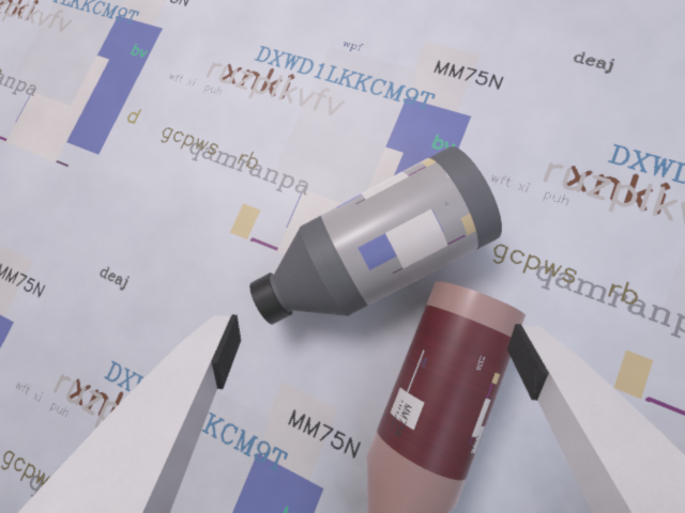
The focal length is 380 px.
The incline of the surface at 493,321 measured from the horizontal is 16°.
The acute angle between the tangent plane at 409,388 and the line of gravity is 42°.
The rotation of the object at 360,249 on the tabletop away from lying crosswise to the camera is 27°.
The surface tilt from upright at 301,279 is 56°.
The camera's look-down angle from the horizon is 77°.
